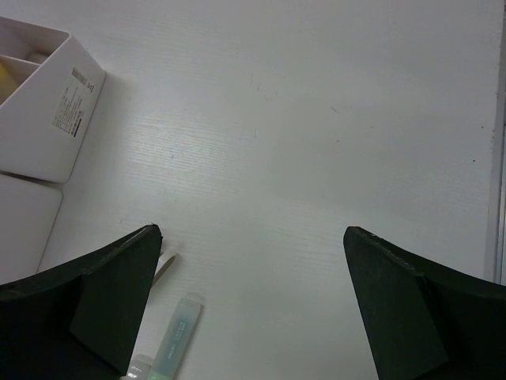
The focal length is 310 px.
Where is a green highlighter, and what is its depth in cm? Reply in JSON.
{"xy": [175, 340], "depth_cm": 30.8}
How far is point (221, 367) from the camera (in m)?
0.313
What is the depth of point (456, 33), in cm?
35.9
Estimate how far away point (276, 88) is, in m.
0.356
